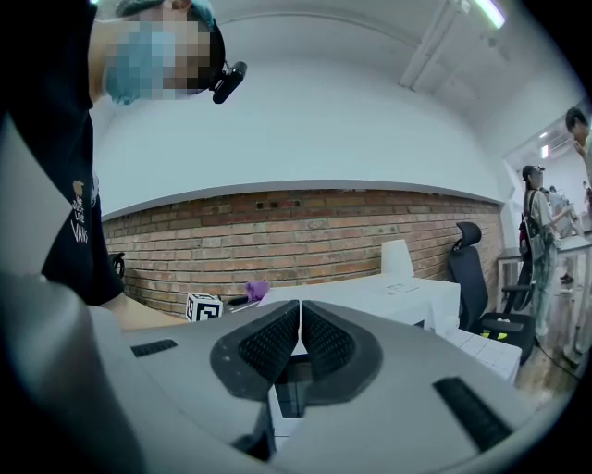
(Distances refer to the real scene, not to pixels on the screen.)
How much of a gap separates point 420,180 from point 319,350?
38.31 inches

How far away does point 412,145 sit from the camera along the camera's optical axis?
0.69 m

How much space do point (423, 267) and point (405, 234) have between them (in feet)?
0.81

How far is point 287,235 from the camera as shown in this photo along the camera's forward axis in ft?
2.24

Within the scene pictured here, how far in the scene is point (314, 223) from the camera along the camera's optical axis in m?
0.70

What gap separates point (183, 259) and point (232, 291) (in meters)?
0.33

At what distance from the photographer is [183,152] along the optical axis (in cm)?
57.6

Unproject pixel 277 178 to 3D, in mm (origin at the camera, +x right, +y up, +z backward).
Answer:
(-100, 238, -578)

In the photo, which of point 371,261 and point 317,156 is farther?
point 371,261

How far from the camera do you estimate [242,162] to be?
22.88 inches

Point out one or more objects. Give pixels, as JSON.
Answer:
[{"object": "black office chair", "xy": [466, 261]}]

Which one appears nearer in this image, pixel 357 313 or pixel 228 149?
pixel 357 313

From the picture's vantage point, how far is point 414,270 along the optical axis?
68.9 centimetres

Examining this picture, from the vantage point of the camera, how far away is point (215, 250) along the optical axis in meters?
0.65

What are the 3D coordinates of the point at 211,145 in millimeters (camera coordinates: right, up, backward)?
(-463, 456, -589)

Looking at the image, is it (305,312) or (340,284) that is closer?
(305,312)

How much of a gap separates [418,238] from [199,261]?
1.28m

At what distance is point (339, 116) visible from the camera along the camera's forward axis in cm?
67.4
